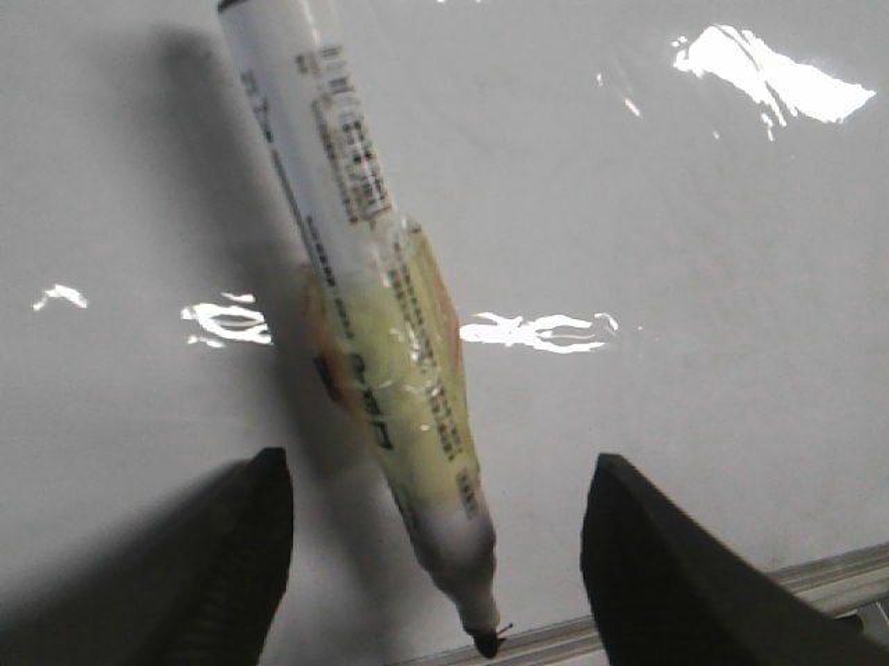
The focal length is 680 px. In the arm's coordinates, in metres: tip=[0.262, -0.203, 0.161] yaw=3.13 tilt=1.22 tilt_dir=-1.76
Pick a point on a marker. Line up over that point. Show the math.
Marker: at (375, 318)
Going straight down, the gripper lands at: (442, 499)
Error right in the picture ≈ -0.023 m
Error up in the picture ≈ 0.014 m
Picture right, in the arm's axes = (cos(yaw), sin(yaw)) = (cos(3.13), sin(3.13)) = (-1.000, 0.012)
Picture up, in the arm's axes = (-sin(yaw), cos(yaw)) = (-0.012, -1.000)
Move = error right * picture right + error up * picture up = -0.023 * (-1.000, 0.012) + 0.014 * (-0.012, -1.000) = (0.023, -0.014) m
Target = tip + move = (0.262, -0.203) + (0.023, -0.014) = (0.285, -0.217) m
Distance to move = sqrt(0.023^2 + (-0.014)^2) = 0.027 m
Lined up to begin with (within 0.02 m)? 0.027 >= 0.02, so no
